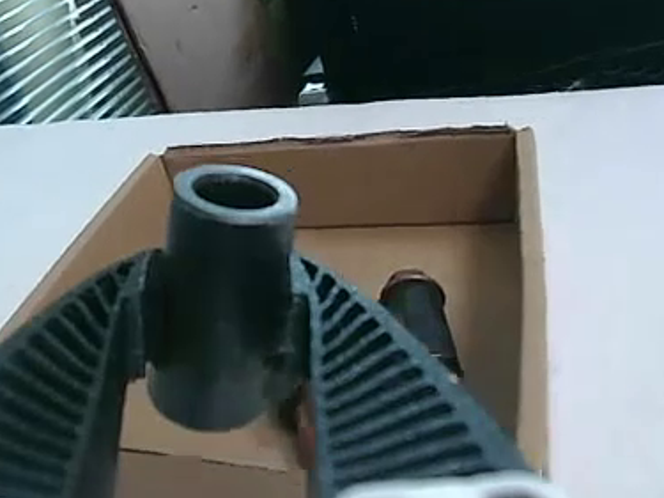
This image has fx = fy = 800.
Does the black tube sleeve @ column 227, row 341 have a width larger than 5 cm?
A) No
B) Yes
A
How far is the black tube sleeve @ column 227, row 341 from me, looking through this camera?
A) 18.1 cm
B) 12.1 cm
B
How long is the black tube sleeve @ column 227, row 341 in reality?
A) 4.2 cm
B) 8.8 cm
A
